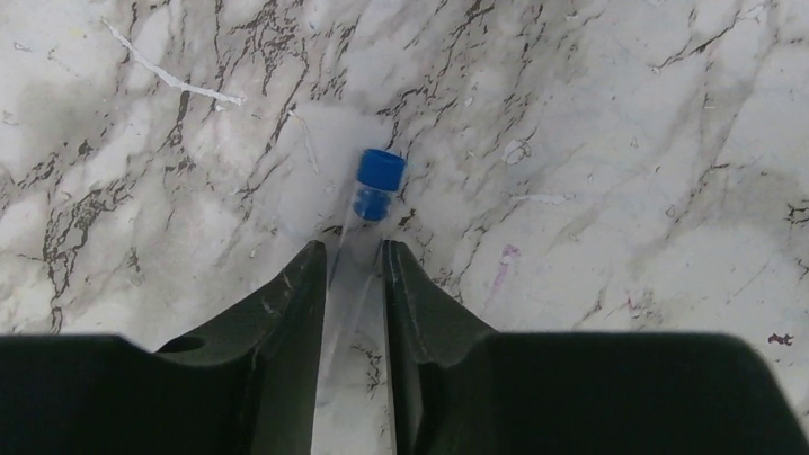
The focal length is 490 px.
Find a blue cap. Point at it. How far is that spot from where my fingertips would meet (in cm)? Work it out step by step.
Where the fingertips would meet: pixel (356, 252), depth ≈ 14.9 cm
Blue cap: pixel (381, 164), depth ≈ 14.3 cm
Forward = object depth − fingertip depth = 14.3 − 14.9 = -0.6 cm
Right of the fingertips ≈ 0.7 cm
Down from the fingertips ≈ -2.6 cm
Distance = √(forward² + right² + down²) = √((-0.6)² + 0.7² + (-2.6)²) = 2.8 cm
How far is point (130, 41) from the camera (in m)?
0.134
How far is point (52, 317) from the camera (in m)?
0.152
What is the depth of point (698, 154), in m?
0.153
